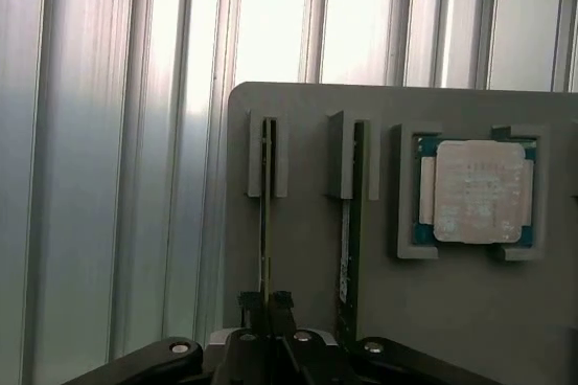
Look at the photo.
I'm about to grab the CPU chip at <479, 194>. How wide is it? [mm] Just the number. 48
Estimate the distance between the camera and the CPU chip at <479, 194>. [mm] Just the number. 171
